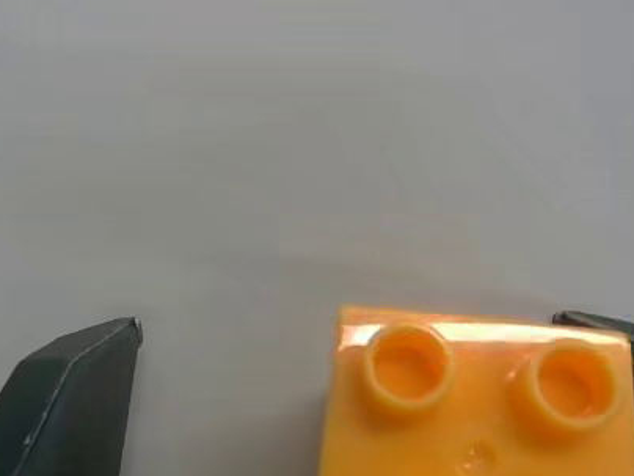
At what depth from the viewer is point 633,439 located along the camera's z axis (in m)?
0.069

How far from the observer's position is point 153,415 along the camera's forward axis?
3.82 inches

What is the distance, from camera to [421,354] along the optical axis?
0.074 m

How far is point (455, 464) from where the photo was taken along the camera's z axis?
68mm

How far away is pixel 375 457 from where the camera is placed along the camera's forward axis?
69 millimetres

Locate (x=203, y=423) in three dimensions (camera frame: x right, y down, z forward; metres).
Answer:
(-0.018, 0.030, 0.096)

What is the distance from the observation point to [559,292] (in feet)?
0.378

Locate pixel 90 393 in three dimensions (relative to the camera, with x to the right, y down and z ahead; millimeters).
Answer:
(-28, 19, 73)

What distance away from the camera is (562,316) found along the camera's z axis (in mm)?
99

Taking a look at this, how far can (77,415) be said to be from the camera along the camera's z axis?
6.9cm

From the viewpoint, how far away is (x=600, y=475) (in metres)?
0.067
